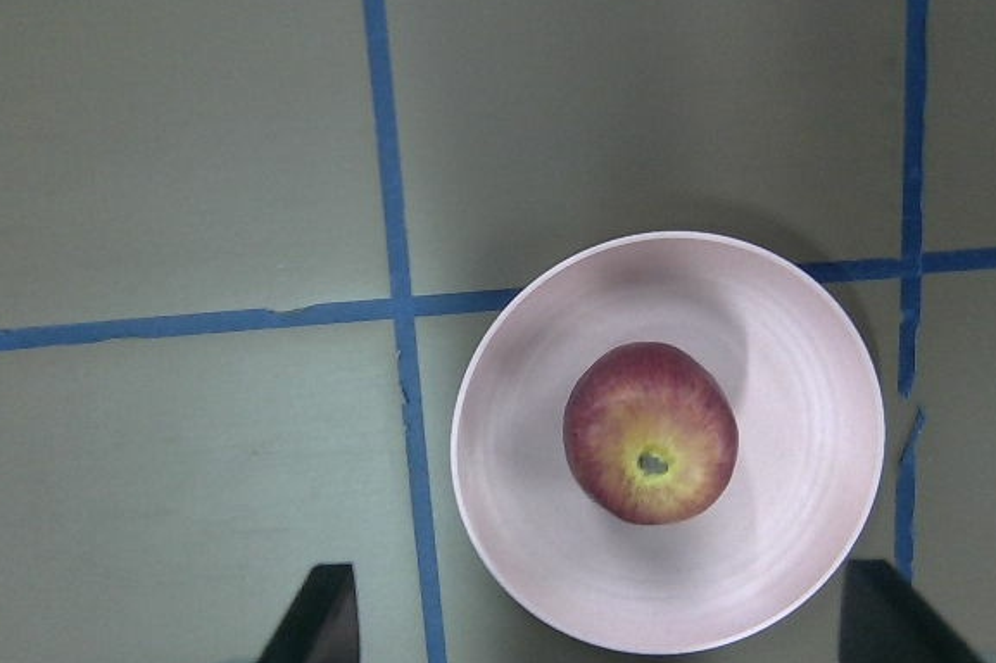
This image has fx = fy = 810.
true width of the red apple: 7.5 centimeters.
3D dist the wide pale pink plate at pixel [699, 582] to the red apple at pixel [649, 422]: 12.2 centimeters.
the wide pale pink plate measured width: 19.6 centimeters.
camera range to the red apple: 32.0 centimeters.
